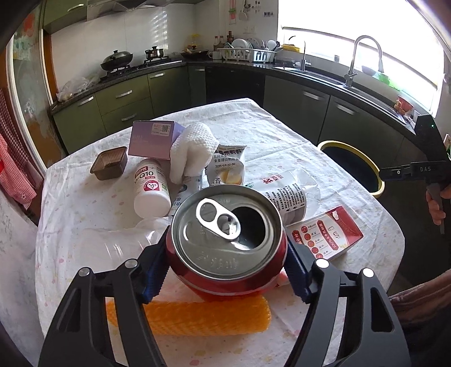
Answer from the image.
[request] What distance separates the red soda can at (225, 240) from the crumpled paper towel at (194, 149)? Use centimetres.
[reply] Roughly 15.0 centimetres.
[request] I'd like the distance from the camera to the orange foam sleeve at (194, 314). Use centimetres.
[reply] It's roughly 8.9 centimetres from the lens.
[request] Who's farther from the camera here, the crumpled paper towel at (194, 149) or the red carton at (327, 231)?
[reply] Probably the crumpled paper towel.
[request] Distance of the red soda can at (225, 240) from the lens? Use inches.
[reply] The red soda can at (225, 240) sits about 3.2 inches away.
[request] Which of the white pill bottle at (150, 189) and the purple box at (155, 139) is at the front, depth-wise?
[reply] The white pill bottle is closer.
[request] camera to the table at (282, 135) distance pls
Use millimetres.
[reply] Depth: 366 millimetres.
